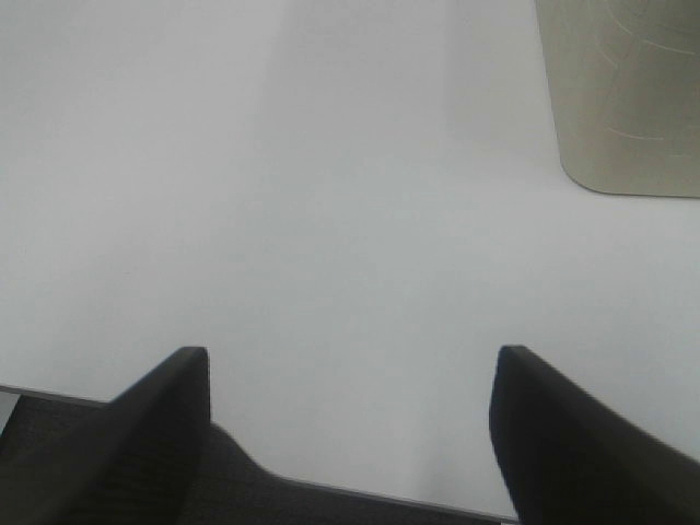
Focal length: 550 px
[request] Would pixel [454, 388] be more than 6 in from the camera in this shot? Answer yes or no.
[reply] Yes
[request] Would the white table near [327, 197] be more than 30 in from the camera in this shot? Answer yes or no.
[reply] No
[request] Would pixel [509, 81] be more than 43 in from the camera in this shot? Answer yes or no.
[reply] No
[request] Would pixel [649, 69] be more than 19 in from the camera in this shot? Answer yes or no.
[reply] No
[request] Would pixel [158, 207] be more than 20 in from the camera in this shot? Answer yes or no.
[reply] No
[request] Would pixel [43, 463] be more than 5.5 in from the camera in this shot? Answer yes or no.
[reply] No
